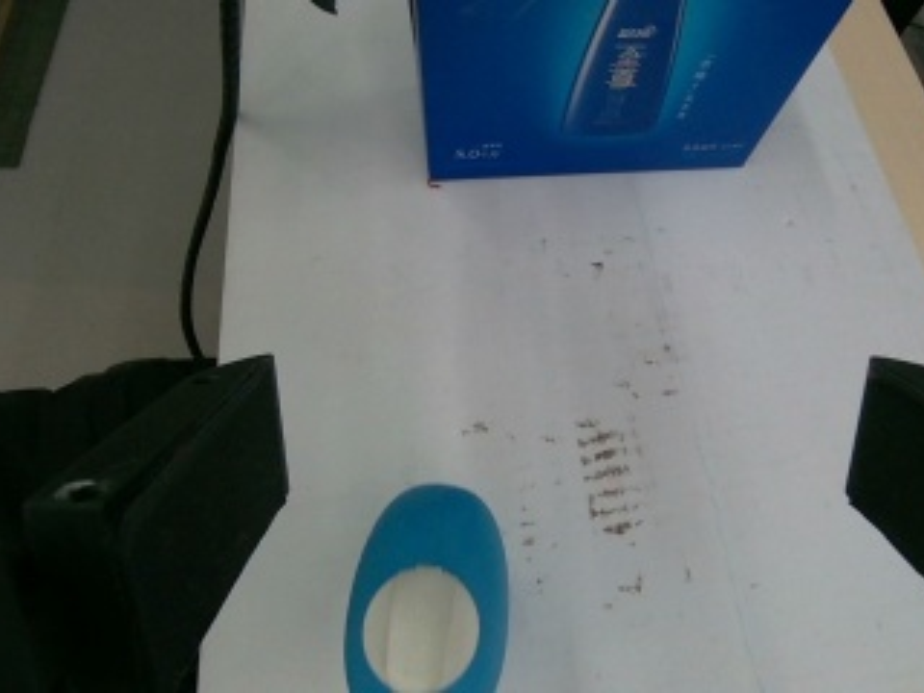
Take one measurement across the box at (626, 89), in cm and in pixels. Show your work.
Physical size ≈ 24.1 cm
Opposite edges: (423, 89), (792, 89)
Size in pixels = 792 - 423 = 369 px
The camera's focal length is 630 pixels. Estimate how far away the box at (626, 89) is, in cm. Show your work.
Distance = focal length · physical size / size in pixels = 630 · 24.1 / 369 = 41.1 cm
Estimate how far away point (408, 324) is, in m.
0.419
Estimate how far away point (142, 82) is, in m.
1.331
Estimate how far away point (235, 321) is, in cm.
41.3
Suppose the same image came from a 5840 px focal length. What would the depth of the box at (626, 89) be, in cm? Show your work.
Distance = focal length · physical size / size in pixels = 5840 · 24.1 / 369 = 381.4 cm
